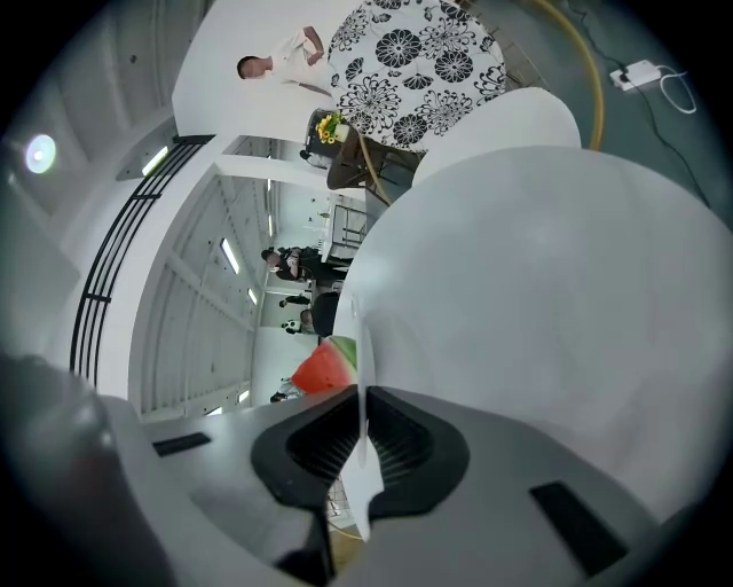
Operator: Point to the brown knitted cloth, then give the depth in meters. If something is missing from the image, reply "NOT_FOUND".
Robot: NOT_FOUND
